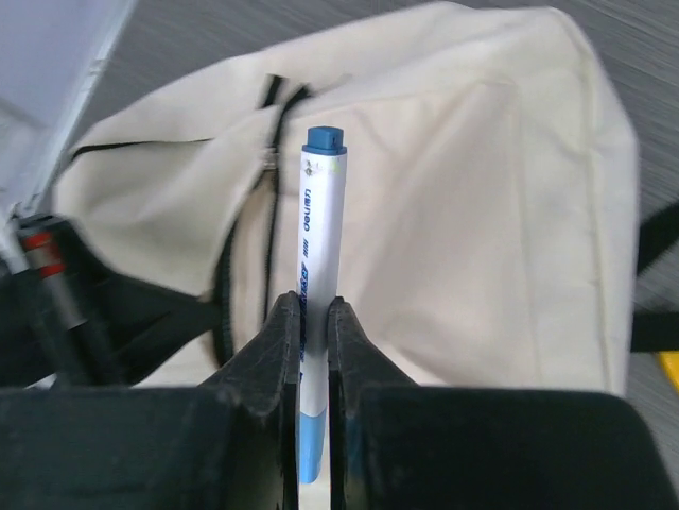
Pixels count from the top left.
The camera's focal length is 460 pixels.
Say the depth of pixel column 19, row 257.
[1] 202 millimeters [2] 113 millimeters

1

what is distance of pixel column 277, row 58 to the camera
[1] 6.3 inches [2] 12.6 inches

2

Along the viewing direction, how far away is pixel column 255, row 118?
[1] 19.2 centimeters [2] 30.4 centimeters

2

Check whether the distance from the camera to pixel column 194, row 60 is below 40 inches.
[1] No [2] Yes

2

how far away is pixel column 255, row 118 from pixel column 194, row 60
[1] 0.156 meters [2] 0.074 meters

1

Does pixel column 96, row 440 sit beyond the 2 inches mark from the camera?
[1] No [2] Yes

1

